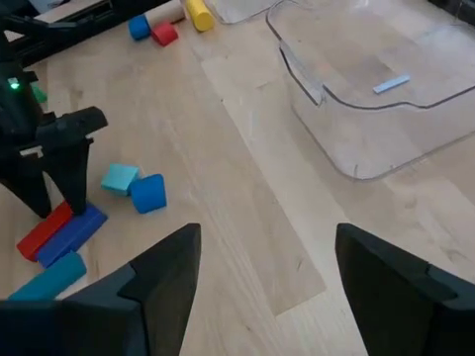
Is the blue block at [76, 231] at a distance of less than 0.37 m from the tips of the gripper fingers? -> Yes.
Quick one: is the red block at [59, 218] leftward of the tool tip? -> Yes.
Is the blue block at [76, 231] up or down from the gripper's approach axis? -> Down.
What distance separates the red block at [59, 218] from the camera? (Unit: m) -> 0.341 m.
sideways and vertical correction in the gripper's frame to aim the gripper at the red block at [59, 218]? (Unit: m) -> Left: 0.203 m; down: 0.102 m.
